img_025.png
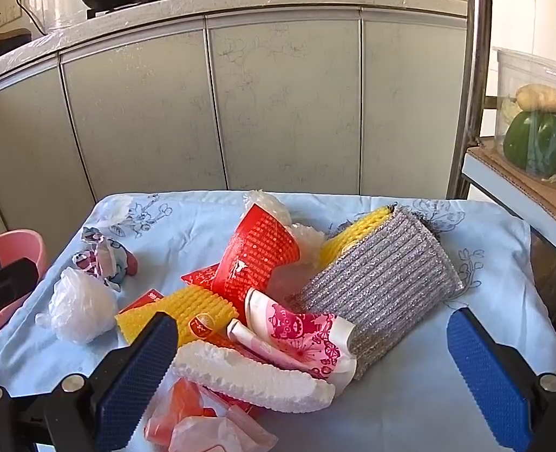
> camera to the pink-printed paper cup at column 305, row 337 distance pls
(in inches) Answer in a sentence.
The pink-printed paper cup at column 305, row 337 has a depth from the camera of 8.2 in.
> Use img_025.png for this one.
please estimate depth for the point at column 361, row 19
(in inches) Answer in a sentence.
The camera's distance to the point at column 361, row 19 comes out to 28.5 in.
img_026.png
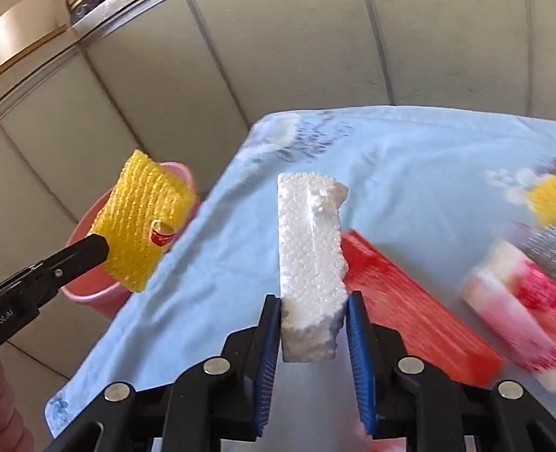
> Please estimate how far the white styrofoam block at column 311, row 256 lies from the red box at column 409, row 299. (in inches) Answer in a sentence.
From the white styrofoam block at column 311, row 256 to the red box at column 409, row 299 it is 3.1 in.
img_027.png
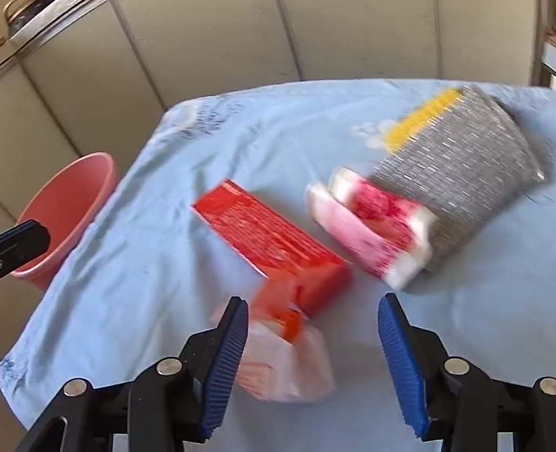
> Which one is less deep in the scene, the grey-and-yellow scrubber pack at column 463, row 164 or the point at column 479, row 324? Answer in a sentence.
When the grey-and-yellow scrubber pack at column 463, row 164 and the point at column 479, row 324 are compared by distance to the camera, the closer is the point at column 479, row 324.
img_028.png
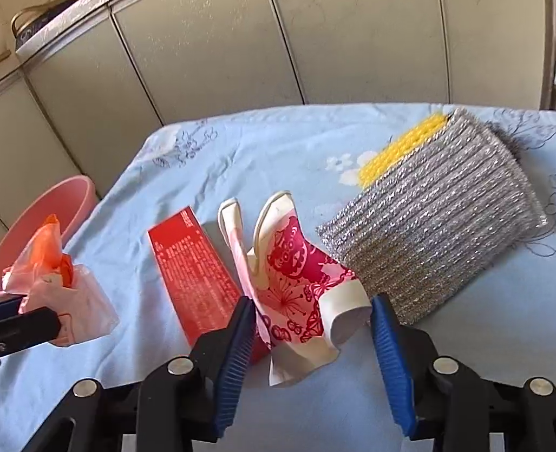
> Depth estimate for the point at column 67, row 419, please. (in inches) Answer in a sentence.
Along the camera's viewing axis, the point at column 67, row 419 is 2.2 in out.
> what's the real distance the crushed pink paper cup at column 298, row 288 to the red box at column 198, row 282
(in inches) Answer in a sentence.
Going straight from the crushed pink paper cup at column 298, row 288 to the red box at column 198, row 282 covers 3.5 in.
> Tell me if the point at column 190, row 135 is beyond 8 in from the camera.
yes
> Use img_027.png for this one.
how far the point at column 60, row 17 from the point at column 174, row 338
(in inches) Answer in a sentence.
distance from the point at column 60, row 17 to the point at column 174, row 338 is roughly 36.4 in
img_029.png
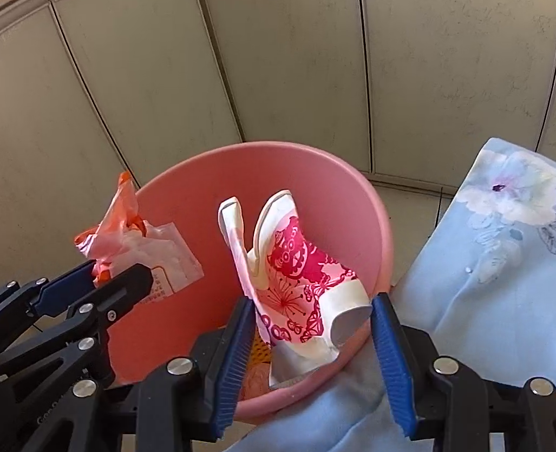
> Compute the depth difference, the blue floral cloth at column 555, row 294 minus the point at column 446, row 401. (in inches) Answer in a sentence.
The blue floral cloth at column 555, row 294 sits deeper in the scene than the point at column 446, row 401, by 3.2 in.
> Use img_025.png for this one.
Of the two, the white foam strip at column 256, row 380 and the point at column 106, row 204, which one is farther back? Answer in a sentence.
Of the white foam strip at column 256, row 380 and the point at column 106, row 204, the one farther from the camera is the point at column 106, row 204.
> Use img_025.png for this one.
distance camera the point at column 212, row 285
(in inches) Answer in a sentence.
From the lens, the point at column 212, row 285 is about 10.0 in away.
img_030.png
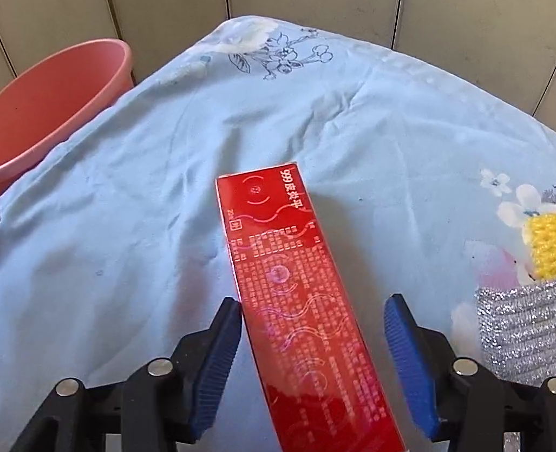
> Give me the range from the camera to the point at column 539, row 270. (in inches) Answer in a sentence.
From the lens, the point at column 539, row 270 is about 5.0 in away.
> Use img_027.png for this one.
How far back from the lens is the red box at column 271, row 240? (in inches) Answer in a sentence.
The camera's distance to the red box at column 271, row 240 comes out to 8.7 in.
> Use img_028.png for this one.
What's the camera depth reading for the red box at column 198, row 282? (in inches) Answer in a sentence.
Seen from the camera, the red box at column 198, row 282 lies at a depth of 7.8 in.
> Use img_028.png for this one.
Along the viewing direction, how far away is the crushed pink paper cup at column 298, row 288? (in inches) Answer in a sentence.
The estimated depth of the crushed pink paper cup at column 298, row 288 from the camera is 5.1 in.
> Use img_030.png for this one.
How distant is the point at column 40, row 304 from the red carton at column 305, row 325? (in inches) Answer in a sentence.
The red carton at column 305, row 325 and the point at column 40, row 304 are 5.9 in apart.
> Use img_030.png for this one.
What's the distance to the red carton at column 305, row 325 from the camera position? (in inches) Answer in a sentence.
Along the camera's viewing axis, the red carton at column 305, row 325 is 4.6 in out.
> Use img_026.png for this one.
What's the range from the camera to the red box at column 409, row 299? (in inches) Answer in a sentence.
The estimated depth of the red box at column 409, row 299 from the camera is 6.9 in.
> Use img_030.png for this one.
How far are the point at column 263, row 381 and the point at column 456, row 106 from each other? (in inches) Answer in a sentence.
In the real scene, the point at column 263, row 381 and the point at column 456, row 106 are separated by 8.4 in, point to point.
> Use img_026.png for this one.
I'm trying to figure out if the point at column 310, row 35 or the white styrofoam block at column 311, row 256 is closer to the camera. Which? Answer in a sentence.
Checking the point at column 310, row 35 against the white styrofoam block at column 311, row 256, the one with less depth is the white styrofoam block at column 311, row 256.
